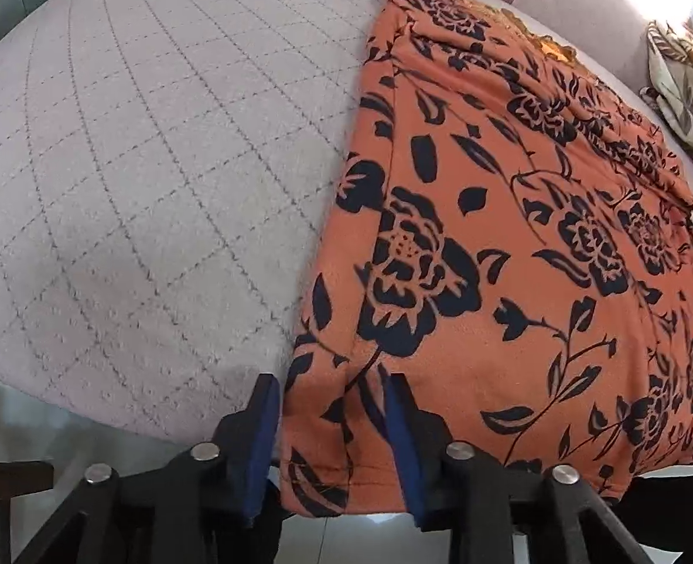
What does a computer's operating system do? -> It manages the computer's hardware and lets other programs run.
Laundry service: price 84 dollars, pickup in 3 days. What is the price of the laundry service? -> 84 dollars
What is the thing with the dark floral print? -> A piece of fabric, probably a garment
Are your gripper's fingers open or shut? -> Your gripper's fingers are open.
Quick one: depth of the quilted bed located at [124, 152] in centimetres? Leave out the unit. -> 13.2
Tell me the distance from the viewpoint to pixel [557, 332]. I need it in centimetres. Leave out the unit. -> 15.0
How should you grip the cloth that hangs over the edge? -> Pinch its edge gently, without yanking
